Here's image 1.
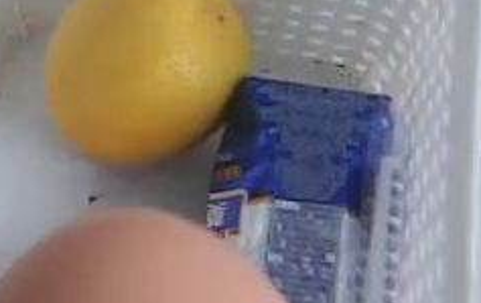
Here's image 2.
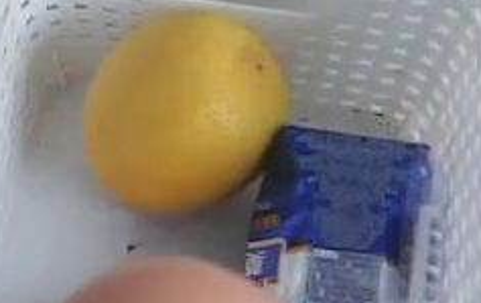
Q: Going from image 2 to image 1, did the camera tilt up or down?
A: Down.
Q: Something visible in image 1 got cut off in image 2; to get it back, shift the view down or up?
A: Down.
